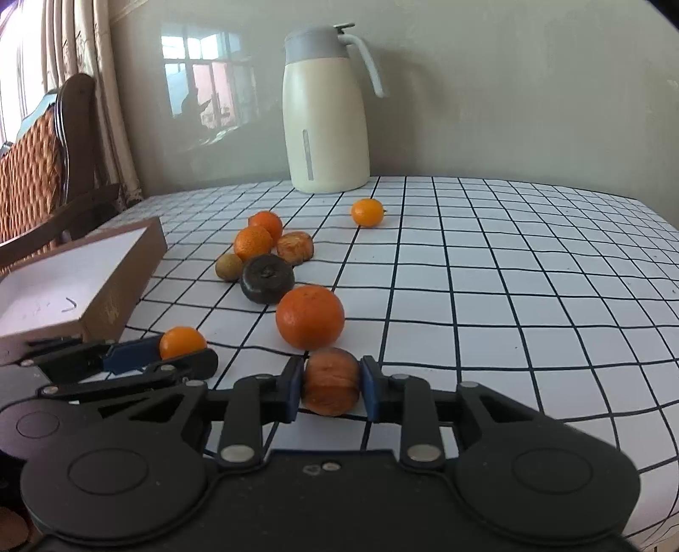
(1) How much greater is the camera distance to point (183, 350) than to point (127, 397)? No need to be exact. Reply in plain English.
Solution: Around 74 mm, I think.
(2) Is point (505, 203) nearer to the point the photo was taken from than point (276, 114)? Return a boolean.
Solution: true
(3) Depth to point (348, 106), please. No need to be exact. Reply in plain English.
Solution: 413 mm or so.
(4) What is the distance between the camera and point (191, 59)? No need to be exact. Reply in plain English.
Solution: 508 mm, roughly.
